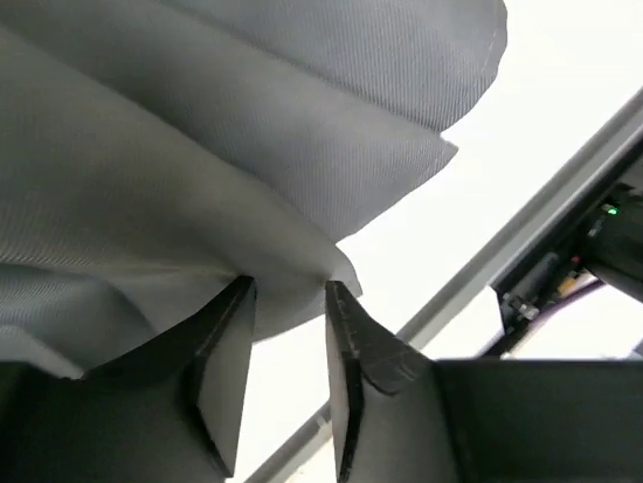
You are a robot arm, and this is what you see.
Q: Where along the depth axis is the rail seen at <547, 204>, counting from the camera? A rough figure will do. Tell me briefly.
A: Depth: 275 millimetres.
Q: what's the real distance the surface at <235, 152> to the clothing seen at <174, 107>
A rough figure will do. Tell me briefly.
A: I'd say 23 millimetres.
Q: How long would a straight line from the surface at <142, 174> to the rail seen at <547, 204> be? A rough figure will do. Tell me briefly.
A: Around 239 millimetres.
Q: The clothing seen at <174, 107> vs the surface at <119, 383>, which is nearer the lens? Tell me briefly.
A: The surface at <119, 383>, I think.
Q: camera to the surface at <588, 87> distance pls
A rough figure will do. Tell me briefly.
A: About 239 millimetres from the camera.
